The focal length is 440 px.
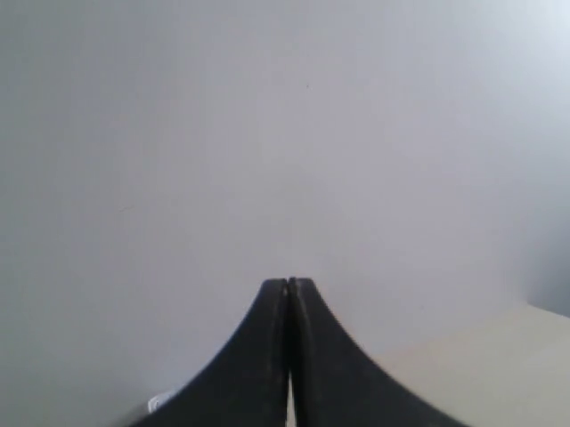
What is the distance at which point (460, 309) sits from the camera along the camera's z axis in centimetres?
96.9

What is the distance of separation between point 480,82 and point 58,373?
2.856 ft

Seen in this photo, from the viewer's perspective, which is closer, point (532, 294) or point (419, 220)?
point (419, 220)

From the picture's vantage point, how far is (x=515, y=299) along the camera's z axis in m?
1.045

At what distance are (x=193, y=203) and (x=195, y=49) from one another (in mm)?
216

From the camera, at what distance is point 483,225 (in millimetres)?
949

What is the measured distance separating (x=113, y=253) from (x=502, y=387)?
0.667 m

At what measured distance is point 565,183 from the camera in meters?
1.061

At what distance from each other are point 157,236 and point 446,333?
2.213 feet

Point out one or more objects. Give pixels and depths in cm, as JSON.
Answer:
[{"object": "table", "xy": [481, 365], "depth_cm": 82.4}, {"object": "bare wall", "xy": [268, 133], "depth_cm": 67.7}]

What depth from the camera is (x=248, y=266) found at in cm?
70.5

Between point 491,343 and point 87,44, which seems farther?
point 491,343

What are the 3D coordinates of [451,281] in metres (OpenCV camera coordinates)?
(0.359, 0.187, 0.939)

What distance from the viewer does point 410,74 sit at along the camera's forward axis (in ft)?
2.558

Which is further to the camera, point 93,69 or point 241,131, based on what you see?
point 241,131

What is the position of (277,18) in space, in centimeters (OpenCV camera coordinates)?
(-0.9, -25.8, 64.7)

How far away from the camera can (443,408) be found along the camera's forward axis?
70.0 cm

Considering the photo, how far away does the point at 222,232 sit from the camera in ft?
2.207
